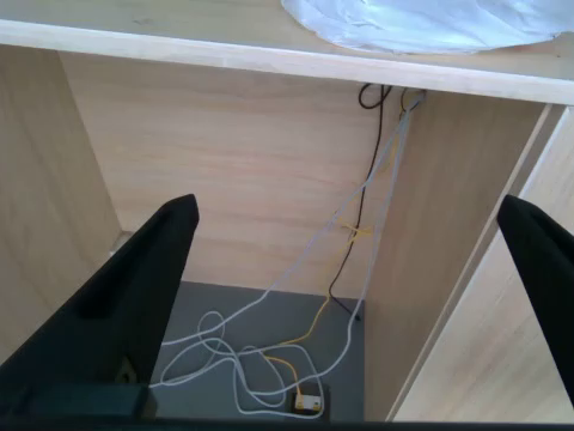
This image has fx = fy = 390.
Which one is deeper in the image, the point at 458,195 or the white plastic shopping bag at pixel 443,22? the point at 458,195
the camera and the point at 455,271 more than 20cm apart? yes
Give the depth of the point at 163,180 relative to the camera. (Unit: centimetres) 104.9cm
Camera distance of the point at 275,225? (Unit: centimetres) 109.3cm
